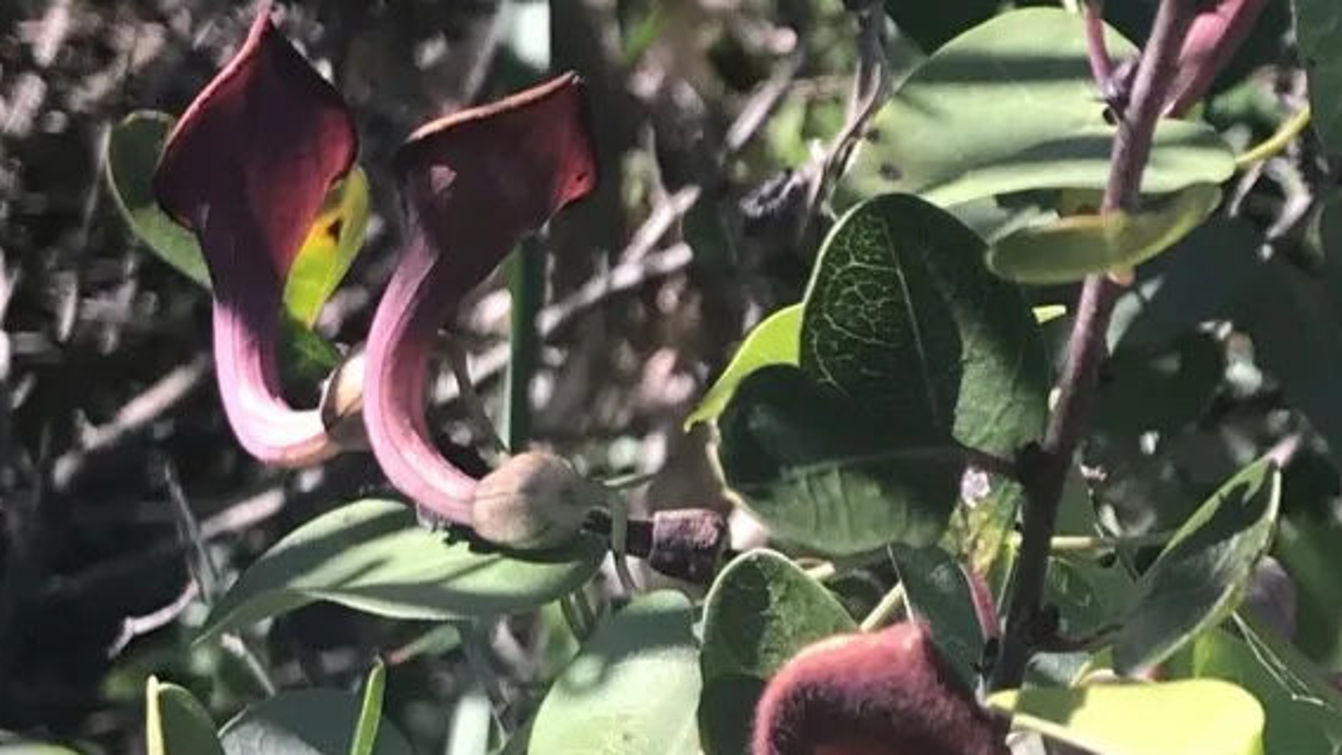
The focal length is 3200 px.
Between the spot at (973, 320) and the spot at (1037, 57), the one more in the foreground is the spot at (973, 320).
Looking through the camera, the spot at (907, 320) is about 25.3 cm away.
In this image, the depth of the pink curved flower tube located at (256, 218) is roughly 28.7 cm.
